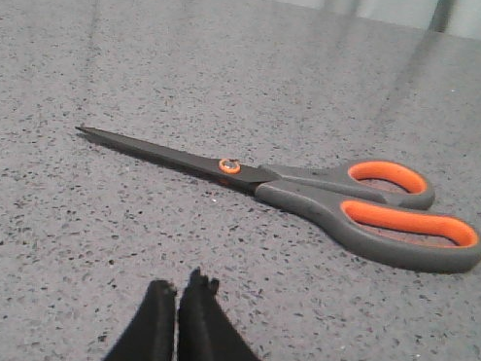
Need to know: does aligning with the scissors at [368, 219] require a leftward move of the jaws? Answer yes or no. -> No
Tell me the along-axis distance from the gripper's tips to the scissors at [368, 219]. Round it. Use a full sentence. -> Measured along the approach axis, the fingertips are short of the scissors at [368, 219] by 11 cm.
